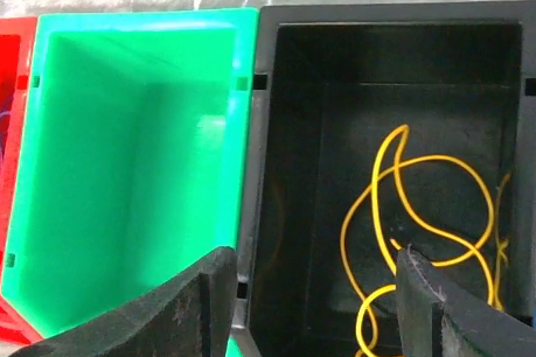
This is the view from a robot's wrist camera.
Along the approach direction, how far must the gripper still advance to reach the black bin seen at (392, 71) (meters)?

Around 0.135 m

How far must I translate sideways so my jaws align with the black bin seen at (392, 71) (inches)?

Right 1.4 in

